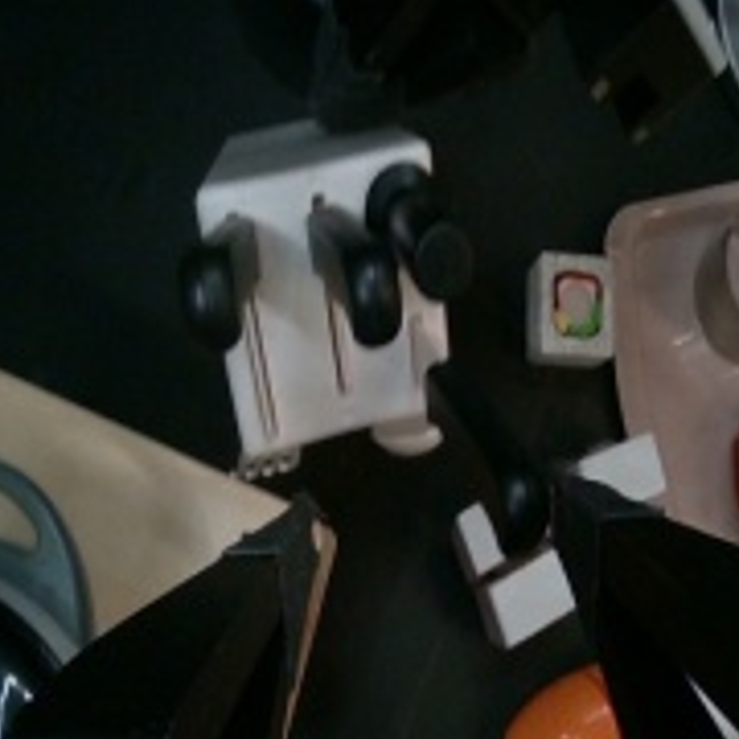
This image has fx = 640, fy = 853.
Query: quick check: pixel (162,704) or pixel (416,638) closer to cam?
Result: pixel (162,704)
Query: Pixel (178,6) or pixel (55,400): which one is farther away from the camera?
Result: pixel (178,6)
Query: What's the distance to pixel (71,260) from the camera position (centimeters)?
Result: 32.4 cm
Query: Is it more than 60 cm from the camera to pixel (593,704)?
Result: no
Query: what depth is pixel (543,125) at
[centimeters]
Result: 34.6 cm
